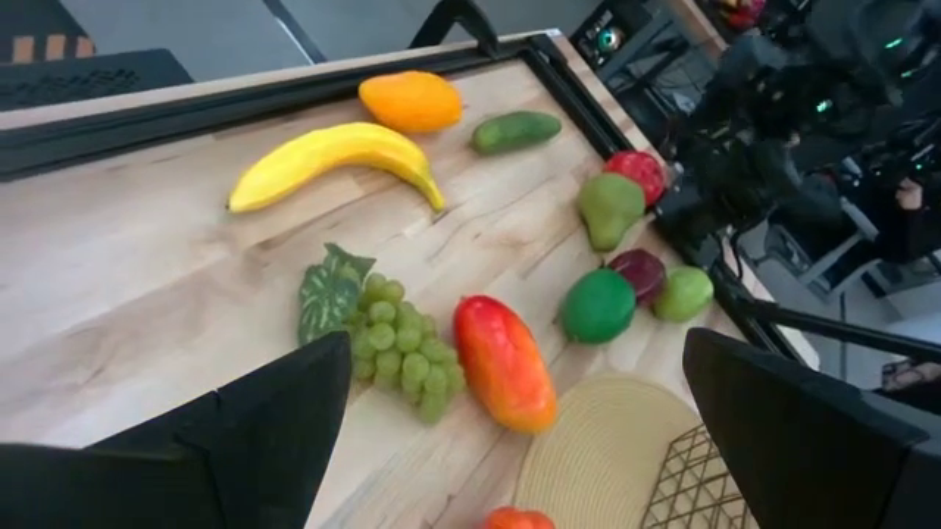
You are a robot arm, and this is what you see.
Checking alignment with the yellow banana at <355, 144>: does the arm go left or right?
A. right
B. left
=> B.
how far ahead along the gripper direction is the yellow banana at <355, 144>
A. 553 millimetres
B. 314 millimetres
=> B.
